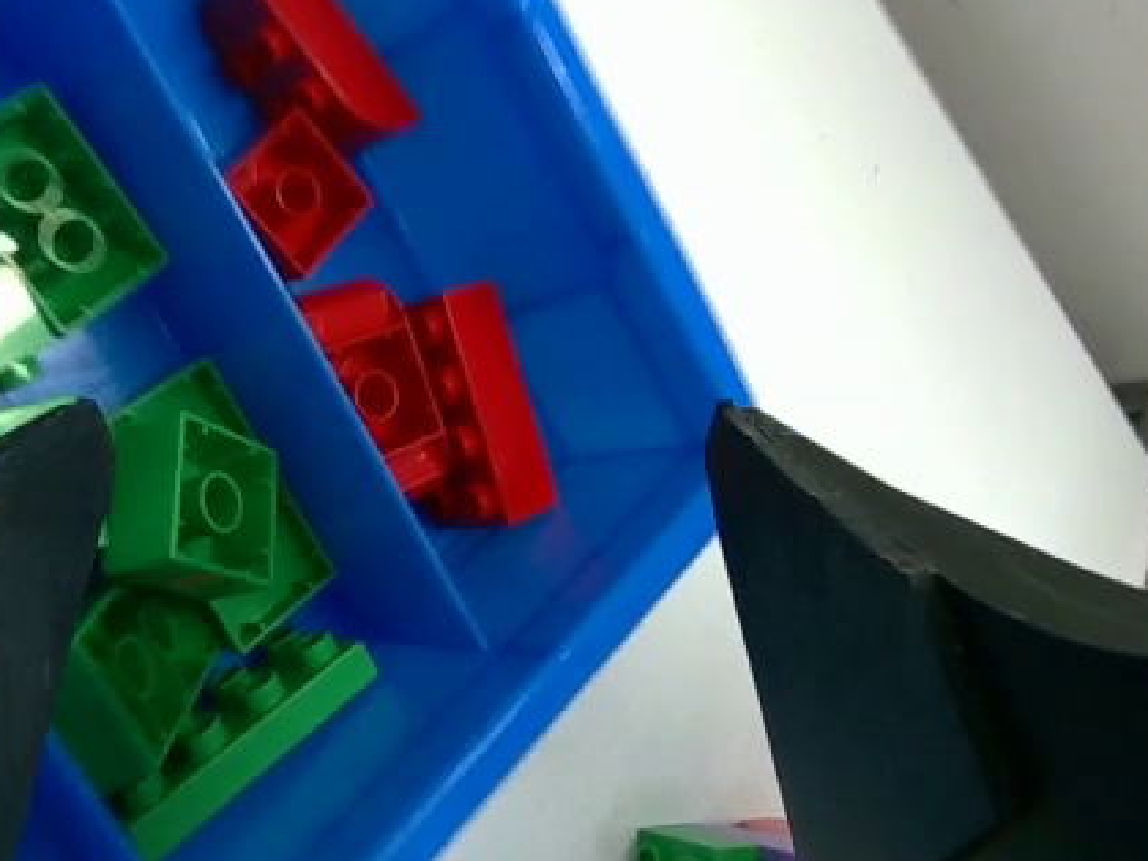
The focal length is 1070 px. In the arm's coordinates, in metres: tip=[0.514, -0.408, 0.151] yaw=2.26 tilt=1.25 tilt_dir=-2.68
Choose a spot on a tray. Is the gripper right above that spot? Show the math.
Tray: at (534, 731)
Spot straight below the gripper: (176, 497)
Error right in the picture ≈ 0.064 m
Error up in the picture ≈ -0.045 m
Picture right, in the arm's axes = (cos(yaw), sin(yaw)) = (cos(2.26), sin(2.26)) = (-0.636, 0.772)
Picture up, in the arm's axes = (-sin(yaw), cos(yaw)) = (-0.772, -0.636)
Move = error right × picture right + error up × picture up = 0.064 × (-0.636, 0.772) + (-0.045) × (-0.772, -0.636) = (-0.006, 0.078) m
Target = tip + move = (0.514, -0.408) + (-0.006, 0.078) = (0.508, -0.330) m
Distance to move = √((-0.006)² + 0.078²) = 0.078 m
Lined up (within 0.02 m)? 0.078 ≥ 0.02, so no
